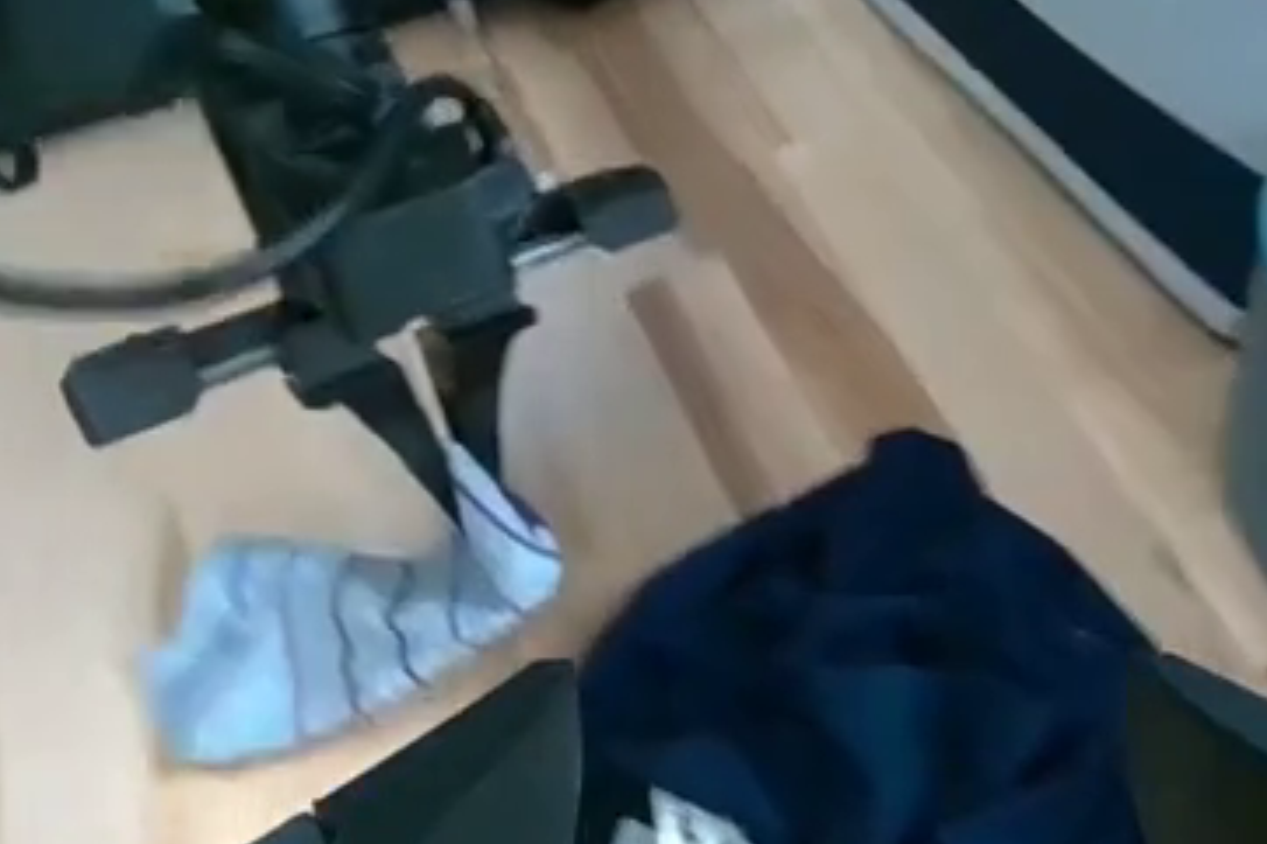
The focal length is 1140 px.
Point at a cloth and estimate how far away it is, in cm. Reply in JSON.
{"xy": [316, 632], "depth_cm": 38.0}
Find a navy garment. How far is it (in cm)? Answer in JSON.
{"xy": [855, 677], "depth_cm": 30.9}
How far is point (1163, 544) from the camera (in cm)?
38.9
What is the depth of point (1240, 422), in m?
0.365
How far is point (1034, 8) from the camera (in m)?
0.416
